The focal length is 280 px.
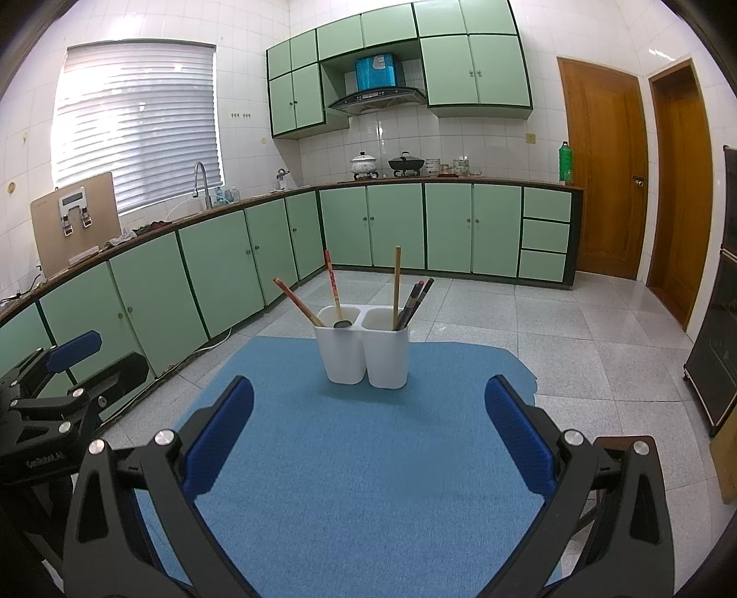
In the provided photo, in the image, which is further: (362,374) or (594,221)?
(594,221)

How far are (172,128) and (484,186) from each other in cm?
222.1

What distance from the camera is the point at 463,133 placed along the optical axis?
76.37 inches

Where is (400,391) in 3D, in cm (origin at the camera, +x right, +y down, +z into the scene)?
(4.8, 14.4, 43.2)

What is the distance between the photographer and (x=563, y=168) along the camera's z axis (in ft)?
4.87

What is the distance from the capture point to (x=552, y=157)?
5.583 ft

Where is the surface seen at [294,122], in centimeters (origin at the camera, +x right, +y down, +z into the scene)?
(-66.9, -157.1, 206.3)

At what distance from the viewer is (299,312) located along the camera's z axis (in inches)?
70.24

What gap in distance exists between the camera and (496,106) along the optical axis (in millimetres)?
1445

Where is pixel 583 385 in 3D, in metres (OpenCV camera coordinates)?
(0.919, 0.366, 0.921)

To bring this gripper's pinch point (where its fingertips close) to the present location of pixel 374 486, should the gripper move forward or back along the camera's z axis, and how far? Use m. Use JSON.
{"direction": "forward", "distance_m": 0.155}

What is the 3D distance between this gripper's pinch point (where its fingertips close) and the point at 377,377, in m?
0.32

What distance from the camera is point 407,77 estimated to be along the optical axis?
1857mm

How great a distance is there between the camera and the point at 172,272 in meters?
1.17

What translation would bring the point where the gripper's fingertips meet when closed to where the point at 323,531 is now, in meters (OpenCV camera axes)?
(-0.052, 0.218, 0.101)

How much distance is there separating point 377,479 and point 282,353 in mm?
338

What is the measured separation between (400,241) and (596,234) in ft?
5.64

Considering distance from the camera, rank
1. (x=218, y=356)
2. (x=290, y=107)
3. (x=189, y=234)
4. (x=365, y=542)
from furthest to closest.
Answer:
(x=290, y=107)
(x=218, y=356)
(x=189, y=234)
(x=365, y=542)

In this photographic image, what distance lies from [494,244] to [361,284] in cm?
102.0

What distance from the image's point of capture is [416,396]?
0.42m

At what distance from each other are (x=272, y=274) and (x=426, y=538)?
1821mm

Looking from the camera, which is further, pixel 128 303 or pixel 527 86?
pixel 527 86

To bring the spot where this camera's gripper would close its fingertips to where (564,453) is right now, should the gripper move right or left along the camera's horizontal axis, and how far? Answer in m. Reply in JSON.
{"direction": "right", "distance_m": 0.059}

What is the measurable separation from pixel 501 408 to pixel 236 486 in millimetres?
352

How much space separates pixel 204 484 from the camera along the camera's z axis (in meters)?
0.06

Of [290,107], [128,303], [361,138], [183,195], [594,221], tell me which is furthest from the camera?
[361,138]

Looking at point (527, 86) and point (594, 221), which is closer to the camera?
point (527, 86)
